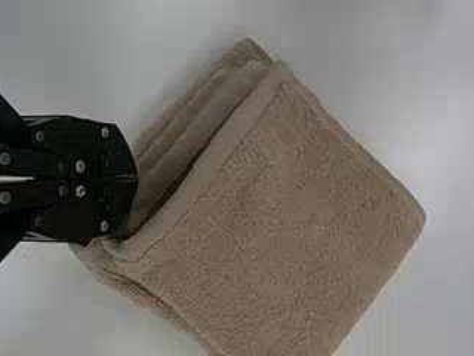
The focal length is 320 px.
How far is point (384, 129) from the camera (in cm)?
29.7
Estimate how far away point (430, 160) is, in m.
0.309
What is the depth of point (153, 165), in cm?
22.7
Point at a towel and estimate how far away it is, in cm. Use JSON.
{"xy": [282, 215], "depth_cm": 24.4}
